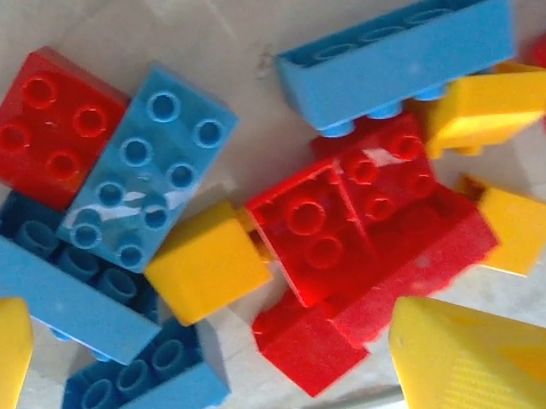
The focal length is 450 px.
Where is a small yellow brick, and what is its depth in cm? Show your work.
Location: (208, 259)
Edge pixels: (156, 291), (250, 237)
Size in the image = √((250 - 156)² + (291 - 237)²) = 108 px
Actual size ≈ 3.9 cm
Distance = focal length · actual size / size in the image = 450 · 3.9 / 108 = 16.2 cm
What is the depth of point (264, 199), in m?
0.14
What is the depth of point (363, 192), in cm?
15.1
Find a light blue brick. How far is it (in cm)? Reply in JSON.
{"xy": [147, 168], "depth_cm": 14.0}
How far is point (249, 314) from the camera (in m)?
0.19
